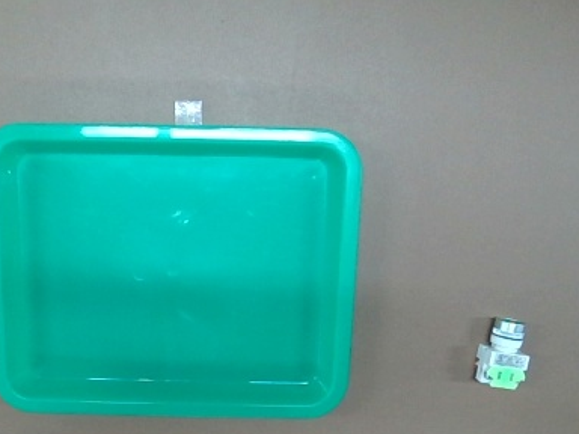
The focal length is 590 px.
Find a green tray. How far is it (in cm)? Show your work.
Pixel: (3, 272)
Endpoints: (167, 415), (172, 125)
Size in the image = sqrt((172 - 167)^2 + (415 - 125)^2) = 290 px
Real size: about 26.5 cm
Depth = focal length * real size / size in the image = 590 * 26.5 / 290 = 53.9 cm
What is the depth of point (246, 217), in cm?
54.4
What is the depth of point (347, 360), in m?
0.54
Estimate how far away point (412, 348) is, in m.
0.57
